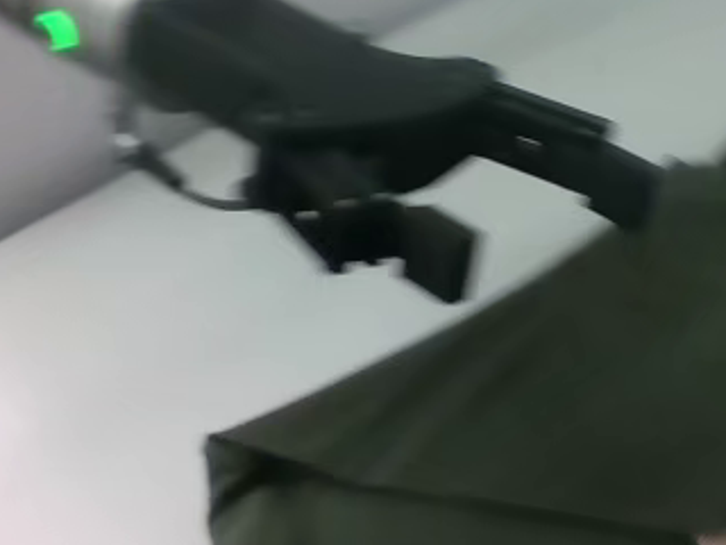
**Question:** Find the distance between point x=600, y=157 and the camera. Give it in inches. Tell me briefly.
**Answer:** From where the picture was taken, point x=600, y=157 is about 16.2 inches away.

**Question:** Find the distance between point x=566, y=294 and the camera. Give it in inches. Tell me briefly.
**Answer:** From where the picture was taken, point x=566, y=294 is about 22.9 inches away.

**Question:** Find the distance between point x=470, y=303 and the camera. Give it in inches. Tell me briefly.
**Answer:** From where the picture was taken, point x=470, y=303 is about 24.4 inches away.

